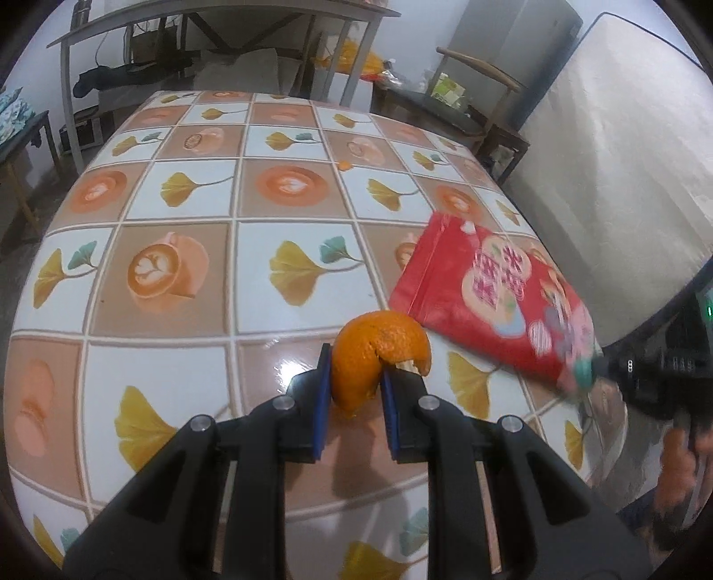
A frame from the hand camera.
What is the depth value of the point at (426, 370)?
The distance between the lens and the point at (426, 370) is 11.9 cm.
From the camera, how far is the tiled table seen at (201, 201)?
Relative to the camera, the tiled table seen at (201, 201) sits at a depth of 19.0 cm.
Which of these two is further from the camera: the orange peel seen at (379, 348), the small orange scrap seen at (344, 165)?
In terms of distance to the camera, between the orange peel seen at (379, 348) and the small orange scrap seen at (344, 165) the larger belongs to the small orange scrap.
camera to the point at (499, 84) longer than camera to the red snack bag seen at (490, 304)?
Yes
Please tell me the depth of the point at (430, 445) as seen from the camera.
Seen from the camera, the point at (430, 445) lies at a depth of 6.3 cm.
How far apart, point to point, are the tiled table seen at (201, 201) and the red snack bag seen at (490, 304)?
Between the tiled table seen at (201, 201) and the red snack bag seen at (490, 304), the distance is 24.0 cm.
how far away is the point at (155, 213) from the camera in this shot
Along the camera's viewing axis, the point at (155, 213) is 16.8 cm out.
